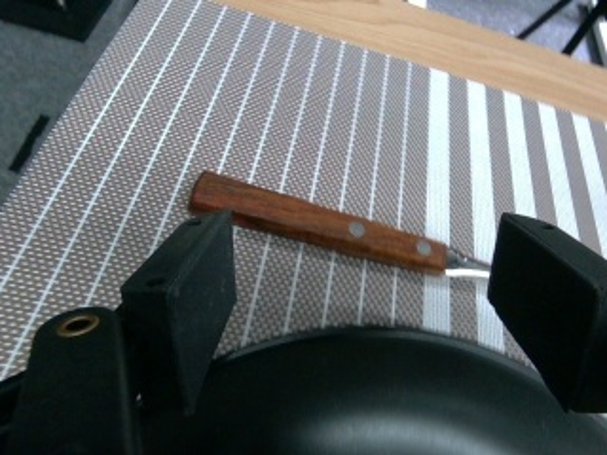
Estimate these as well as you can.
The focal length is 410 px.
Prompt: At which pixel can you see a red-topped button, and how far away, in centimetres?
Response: I can't spot any red-topped button.

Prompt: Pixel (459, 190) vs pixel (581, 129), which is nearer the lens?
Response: pixel (459, 190)

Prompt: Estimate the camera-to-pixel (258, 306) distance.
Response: 14.5 centimetres

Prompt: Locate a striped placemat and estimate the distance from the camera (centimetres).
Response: (323, 114), 19.4 centimetres

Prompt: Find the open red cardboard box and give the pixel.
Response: This photo doesn't show any open red cardboard box.

